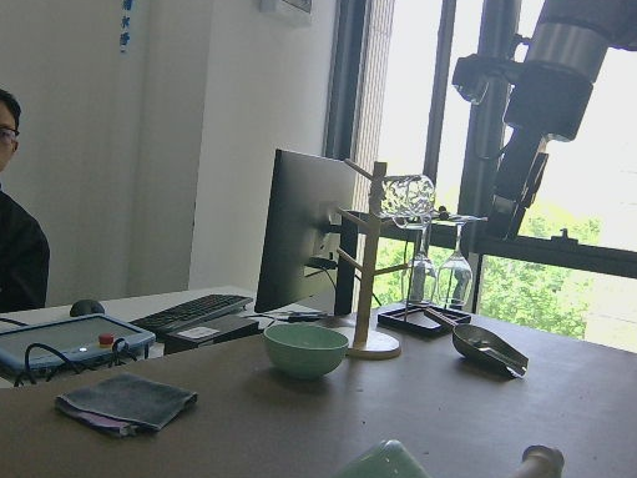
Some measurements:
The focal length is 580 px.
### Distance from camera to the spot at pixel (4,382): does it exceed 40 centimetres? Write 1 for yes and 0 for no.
1

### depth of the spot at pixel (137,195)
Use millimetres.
2581 millimetres.

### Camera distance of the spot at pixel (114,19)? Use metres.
Looks like 2.510 metres.

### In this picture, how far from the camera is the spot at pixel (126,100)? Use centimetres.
I'd estimate 249.2 centimetres.

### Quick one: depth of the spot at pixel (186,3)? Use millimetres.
2404 millimetres.

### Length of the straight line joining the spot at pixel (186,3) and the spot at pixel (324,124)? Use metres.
Straight line: 1.036 metres.

